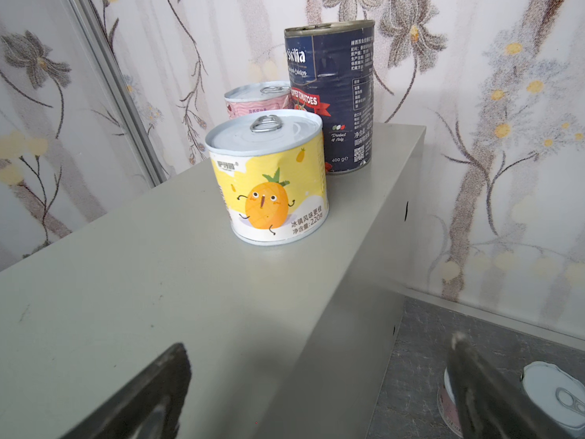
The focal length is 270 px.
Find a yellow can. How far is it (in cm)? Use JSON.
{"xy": [265, 149], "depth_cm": 15.1}
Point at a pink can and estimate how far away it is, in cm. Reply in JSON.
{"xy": [259, 96], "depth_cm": 25.7}
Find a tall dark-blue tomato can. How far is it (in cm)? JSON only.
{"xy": [330, 50], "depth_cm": 19.2}
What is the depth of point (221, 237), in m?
0.19
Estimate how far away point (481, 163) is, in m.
0.42
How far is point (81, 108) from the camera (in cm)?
61.9
